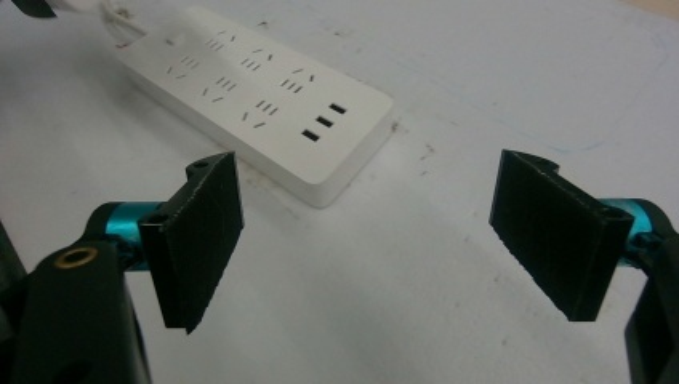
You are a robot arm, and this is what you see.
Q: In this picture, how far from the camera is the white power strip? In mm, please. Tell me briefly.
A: The camera sees the white power strip at a depth of 232 mm.
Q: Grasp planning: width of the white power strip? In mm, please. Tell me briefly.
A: To fit around the white power strip, the fingers should spread 89 mm.
